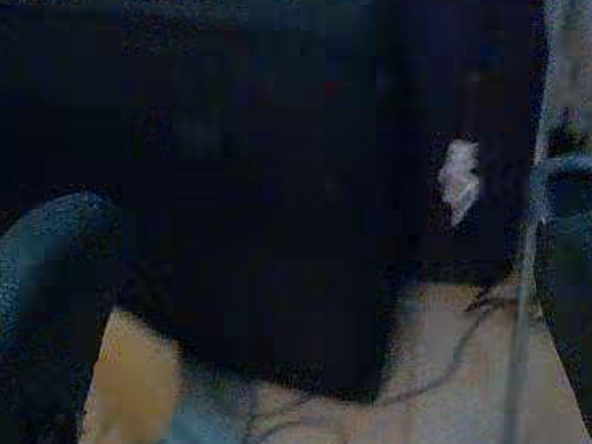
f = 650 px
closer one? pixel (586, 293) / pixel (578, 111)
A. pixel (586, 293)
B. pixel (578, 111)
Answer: A. pixel (586, 293)
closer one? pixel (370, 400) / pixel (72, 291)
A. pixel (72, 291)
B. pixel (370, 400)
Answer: A. pixel (72, 291)
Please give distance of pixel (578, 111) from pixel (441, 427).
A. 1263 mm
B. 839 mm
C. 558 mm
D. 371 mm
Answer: C. 558 mm
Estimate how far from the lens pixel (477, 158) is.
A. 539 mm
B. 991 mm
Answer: B. 991 mm
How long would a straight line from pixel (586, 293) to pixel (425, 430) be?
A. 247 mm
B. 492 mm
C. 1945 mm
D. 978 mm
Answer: D. 978 mm
